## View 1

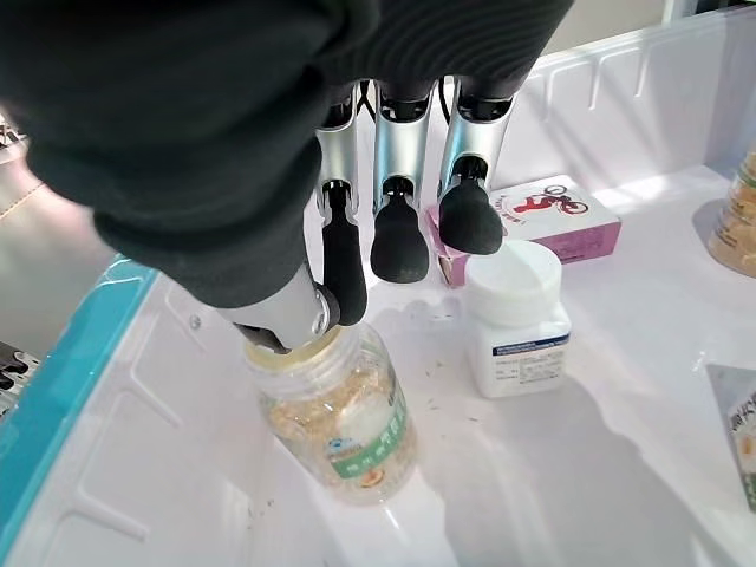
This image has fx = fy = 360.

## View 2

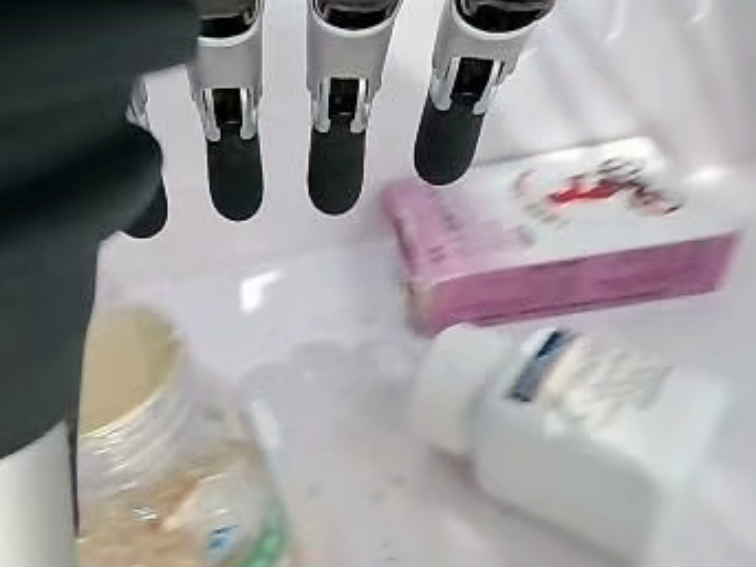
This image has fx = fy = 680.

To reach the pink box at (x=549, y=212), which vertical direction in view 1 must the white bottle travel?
up
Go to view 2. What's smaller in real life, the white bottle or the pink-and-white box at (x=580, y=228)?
white bottle
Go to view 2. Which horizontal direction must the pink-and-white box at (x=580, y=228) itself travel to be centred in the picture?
left
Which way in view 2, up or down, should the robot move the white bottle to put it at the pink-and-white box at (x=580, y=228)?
up
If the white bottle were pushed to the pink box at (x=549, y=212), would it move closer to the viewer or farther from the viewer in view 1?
farther
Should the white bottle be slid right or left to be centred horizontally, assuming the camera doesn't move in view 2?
left
